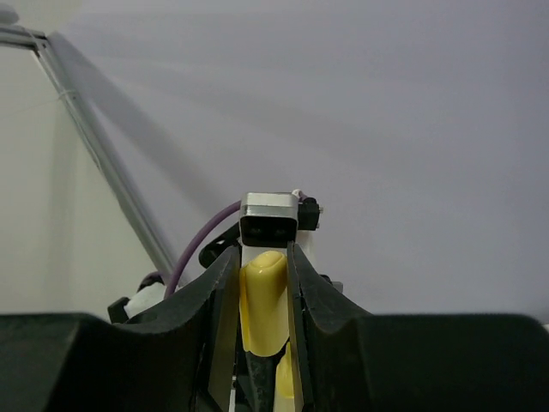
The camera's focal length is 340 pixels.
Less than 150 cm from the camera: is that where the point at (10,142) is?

Yes.

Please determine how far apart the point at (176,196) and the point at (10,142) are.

52.9 cm.

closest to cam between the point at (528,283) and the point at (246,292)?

The point at (246,292).

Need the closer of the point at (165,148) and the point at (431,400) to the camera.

The point at (431,400).

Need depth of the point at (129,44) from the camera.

75.7 cm.

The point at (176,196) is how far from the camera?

84.7 cm.

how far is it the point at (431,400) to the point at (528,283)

69.9 cm.

